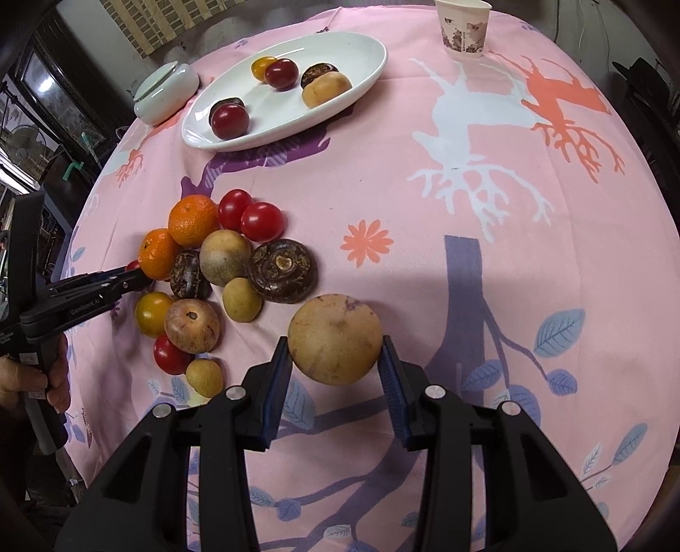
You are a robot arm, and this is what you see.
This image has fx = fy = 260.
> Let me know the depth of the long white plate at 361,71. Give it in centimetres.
22 centimetres, roughly.
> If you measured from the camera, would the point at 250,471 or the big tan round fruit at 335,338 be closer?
The big tan round fruit at 335,338, by the look of it.
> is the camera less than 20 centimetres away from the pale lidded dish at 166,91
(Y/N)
N
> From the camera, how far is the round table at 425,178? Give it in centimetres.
Depth: 17 centimetres.
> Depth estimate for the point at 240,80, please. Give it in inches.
About 11 inches.
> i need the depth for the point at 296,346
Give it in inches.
About 4 inches.
